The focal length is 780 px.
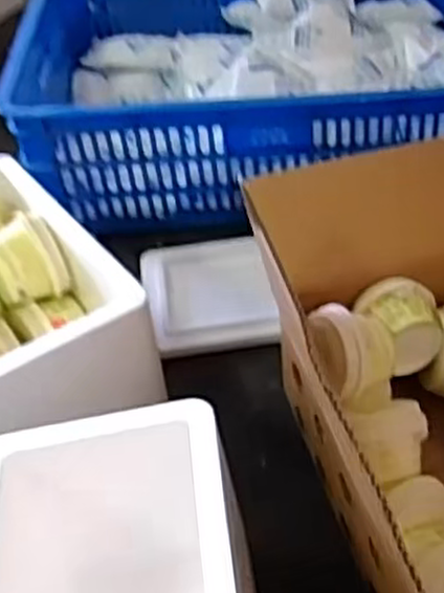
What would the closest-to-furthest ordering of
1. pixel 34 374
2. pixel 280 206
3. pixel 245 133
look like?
pixel 34 374, pixel 280 206, pixel 245 133

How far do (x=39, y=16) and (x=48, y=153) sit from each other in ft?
0.772

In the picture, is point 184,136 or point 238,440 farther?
point 184,136

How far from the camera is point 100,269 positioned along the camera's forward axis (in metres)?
0.711

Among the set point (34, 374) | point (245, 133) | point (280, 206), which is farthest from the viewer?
point (245, 133)

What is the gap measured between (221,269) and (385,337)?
28.2cm

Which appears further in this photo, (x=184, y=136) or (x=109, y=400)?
(x=184, y=136)

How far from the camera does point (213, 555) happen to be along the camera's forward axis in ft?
1.554

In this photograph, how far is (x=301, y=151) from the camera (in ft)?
3.045

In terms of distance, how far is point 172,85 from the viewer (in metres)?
1.154

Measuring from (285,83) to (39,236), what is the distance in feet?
1.213

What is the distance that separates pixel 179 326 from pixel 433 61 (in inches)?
18.16

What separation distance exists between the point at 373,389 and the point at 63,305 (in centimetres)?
31.9

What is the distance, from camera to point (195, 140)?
93.2 cm

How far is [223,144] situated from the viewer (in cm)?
93.1

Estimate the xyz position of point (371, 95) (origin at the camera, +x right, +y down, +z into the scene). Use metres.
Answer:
(0.173, -0.231, 0.892)

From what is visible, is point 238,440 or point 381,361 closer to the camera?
point 381,361

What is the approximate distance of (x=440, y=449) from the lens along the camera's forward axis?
0.713m

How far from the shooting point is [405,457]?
627 mm

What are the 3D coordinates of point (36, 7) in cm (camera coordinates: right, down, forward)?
(-23.6, -37.2, 105.5)

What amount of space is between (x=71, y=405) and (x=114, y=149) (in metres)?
0.392

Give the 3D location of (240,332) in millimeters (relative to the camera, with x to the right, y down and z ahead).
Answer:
(21, 39, 836)

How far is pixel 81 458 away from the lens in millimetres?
560
